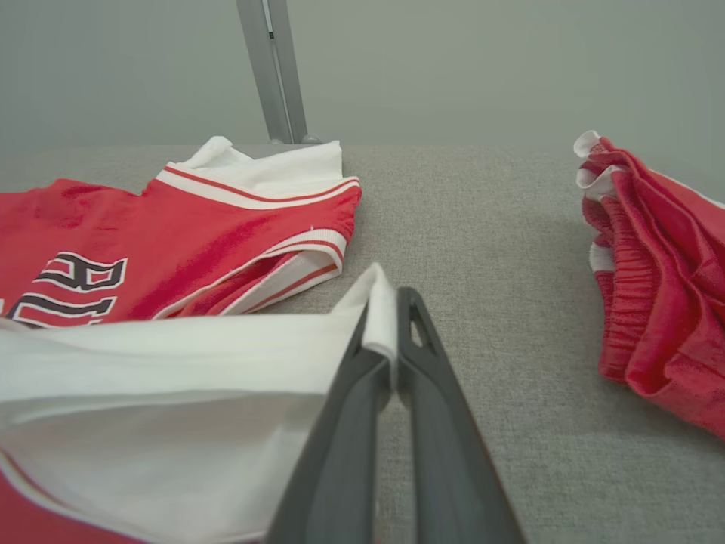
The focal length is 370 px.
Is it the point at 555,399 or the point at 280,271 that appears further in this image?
the point at 280,271

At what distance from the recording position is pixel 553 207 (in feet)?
0.873

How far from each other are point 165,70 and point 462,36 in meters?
0.499

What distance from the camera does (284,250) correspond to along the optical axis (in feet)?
0.667

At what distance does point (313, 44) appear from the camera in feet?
1.965

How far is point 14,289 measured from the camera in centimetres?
21.1

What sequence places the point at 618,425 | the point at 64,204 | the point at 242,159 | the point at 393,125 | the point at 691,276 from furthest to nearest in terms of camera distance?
1. the point at 393,125
2. the point at 242,159
3. the point at 64,204
4. the point at 618,425
5. the point at 691,276

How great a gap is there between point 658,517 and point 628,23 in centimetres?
66.5

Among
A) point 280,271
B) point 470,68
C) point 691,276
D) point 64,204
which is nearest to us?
point 691,276

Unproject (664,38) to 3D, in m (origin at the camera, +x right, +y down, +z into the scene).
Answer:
(0.455, -0.353, 0.516)

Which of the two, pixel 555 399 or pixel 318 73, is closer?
pixel 555 399

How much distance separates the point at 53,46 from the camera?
628 millimetres

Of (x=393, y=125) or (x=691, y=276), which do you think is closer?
(x=691, y=276)

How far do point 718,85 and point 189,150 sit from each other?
2.569 ft

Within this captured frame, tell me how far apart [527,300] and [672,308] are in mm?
77

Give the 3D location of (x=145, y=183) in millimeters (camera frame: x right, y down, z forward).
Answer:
(-183, -75, 318)

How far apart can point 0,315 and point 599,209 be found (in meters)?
0.328

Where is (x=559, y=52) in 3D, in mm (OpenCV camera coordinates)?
(306, -342, 555)

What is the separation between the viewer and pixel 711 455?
5.50 inches

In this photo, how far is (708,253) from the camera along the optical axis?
12.1 centimetres

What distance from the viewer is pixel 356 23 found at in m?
0.570

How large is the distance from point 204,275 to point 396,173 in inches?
7.06

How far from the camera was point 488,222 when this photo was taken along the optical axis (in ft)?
0.832
